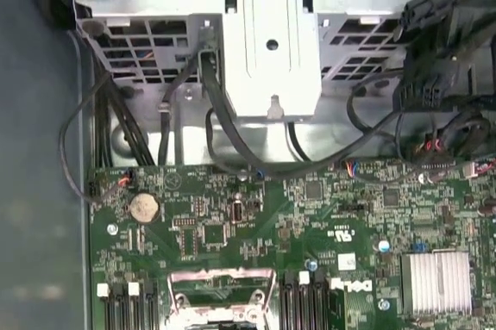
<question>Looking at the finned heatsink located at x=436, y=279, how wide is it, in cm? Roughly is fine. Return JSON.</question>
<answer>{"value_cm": 5}</answer>
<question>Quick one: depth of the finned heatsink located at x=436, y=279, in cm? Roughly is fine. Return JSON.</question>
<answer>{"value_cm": 25}</answer>
